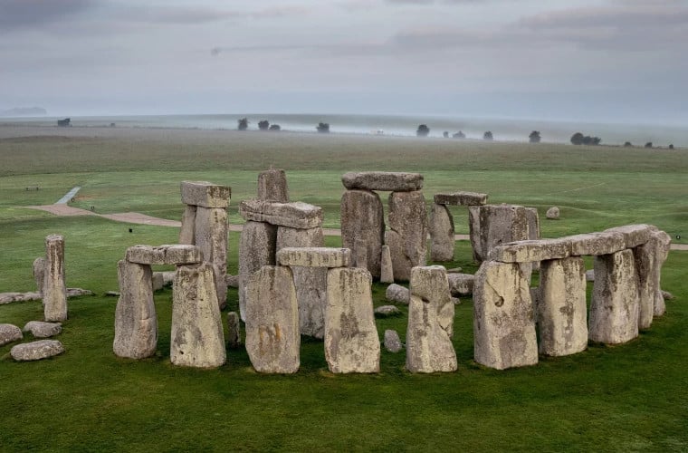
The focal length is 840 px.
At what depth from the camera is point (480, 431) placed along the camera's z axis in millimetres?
12422

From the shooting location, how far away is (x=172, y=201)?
44688 mm

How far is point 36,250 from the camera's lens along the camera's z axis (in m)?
28.1

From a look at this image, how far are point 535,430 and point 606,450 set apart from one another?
1065 mm

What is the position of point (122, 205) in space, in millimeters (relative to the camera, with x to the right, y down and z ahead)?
(-11334, -1089, 42875)

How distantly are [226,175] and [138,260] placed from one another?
174 ft

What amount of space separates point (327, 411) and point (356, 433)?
905 mm

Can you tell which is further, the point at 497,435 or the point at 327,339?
the point at 327,339

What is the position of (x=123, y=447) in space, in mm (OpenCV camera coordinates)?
(-3186, 3186, 12102)

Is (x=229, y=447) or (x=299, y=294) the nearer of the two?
(x=229, y=447)

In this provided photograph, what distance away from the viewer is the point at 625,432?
487 inches

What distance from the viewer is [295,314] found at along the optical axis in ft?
48.4

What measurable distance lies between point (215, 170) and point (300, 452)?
211 feet

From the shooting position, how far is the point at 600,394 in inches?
545

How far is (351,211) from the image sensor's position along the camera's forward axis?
76.0ft

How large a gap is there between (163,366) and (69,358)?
205 cm

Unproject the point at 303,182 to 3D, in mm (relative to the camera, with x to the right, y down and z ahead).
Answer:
(-2813, -3066, 58469)

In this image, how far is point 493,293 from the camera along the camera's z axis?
14.7m

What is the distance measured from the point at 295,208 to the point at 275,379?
14.0 ft

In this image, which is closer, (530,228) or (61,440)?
(61,440)

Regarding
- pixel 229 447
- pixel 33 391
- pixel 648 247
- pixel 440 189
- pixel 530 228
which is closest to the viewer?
pixel 229 447

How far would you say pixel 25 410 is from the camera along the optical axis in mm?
13453

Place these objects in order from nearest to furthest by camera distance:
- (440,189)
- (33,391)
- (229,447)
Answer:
(229,447) < (33,391) < (440,189)
